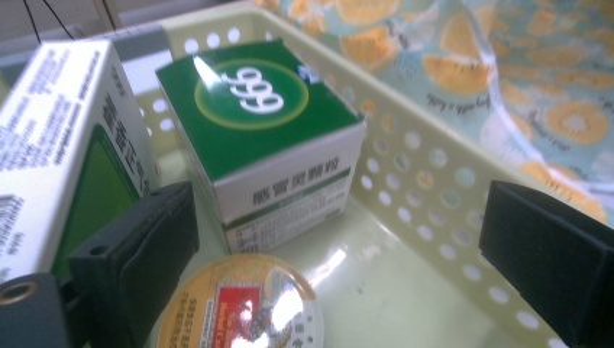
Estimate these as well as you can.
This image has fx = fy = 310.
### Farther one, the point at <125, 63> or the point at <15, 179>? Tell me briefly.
Looks like the point at <125, 63>.

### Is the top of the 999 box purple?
No, it's green.

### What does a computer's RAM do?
It temporarily holds the data and programs the computer is currently using.

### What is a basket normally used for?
It is used for holding, storing or carrying things.

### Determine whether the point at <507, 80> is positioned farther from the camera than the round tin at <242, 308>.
yes

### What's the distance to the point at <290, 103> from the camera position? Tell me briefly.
That's 14.8 centimetres.

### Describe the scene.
A pale basket with round holes in its sides holds a few packaged items, including boxes and a round container. Fruit-patterned material lies beside it, and two dark gripper fingers reach in from the edges of the view.

